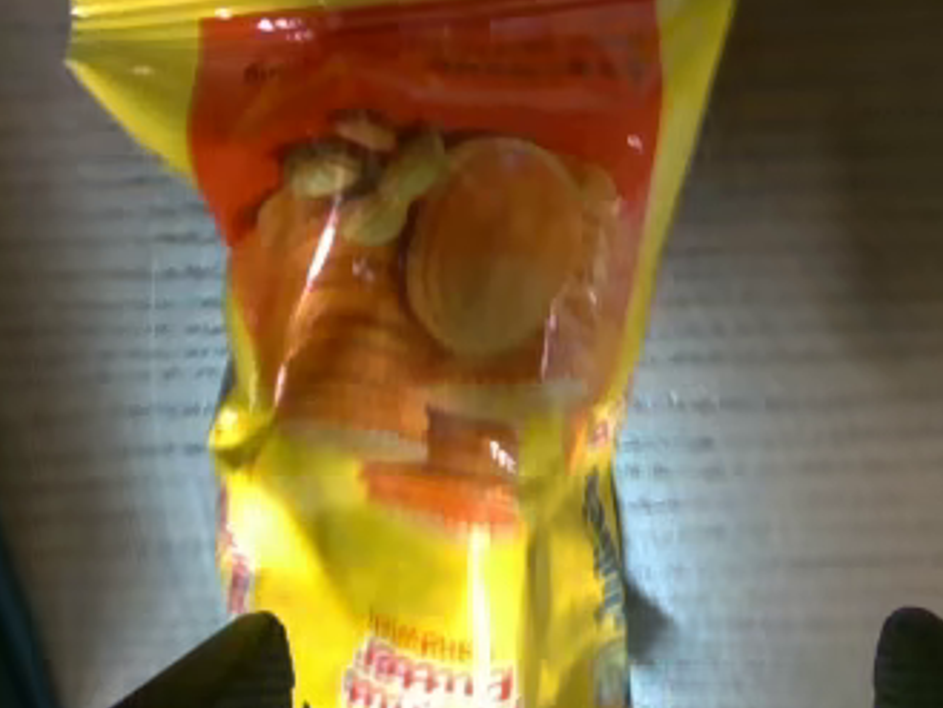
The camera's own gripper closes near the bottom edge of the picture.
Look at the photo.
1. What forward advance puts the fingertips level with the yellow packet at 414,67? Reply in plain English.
Roughly 1.9 cm ahead of the tips.
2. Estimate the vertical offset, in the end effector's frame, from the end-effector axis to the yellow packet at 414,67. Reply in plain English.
The gripper should go 5.9 cm up.
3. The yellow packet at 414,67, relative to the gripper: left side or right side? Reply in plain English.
Easy: left.
